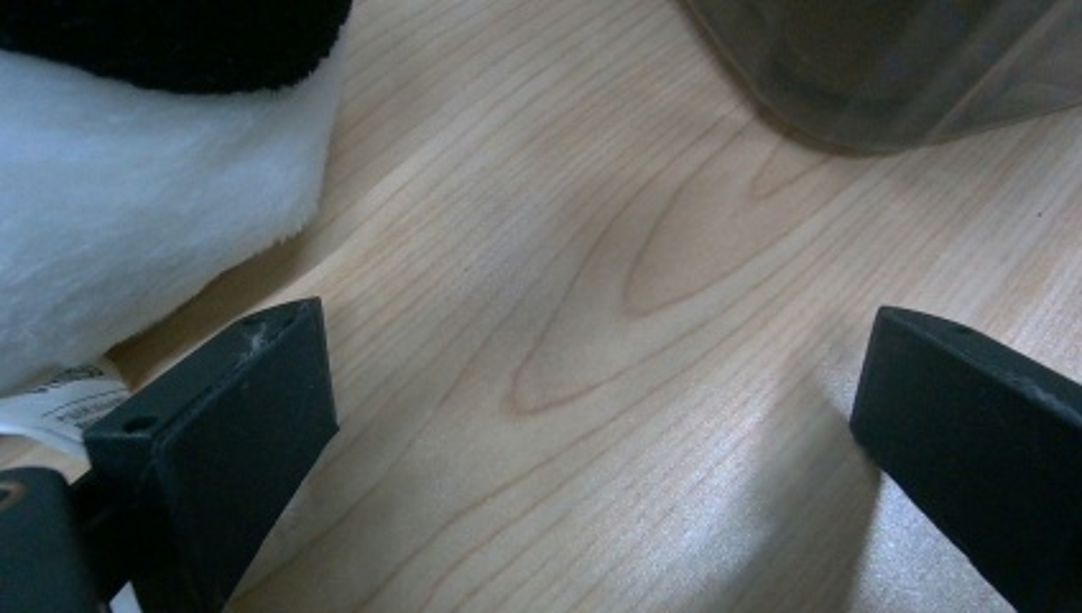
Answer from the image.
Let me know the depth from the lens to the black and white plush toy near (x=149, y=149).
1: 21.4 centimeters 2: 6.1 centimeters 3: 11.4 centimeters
2
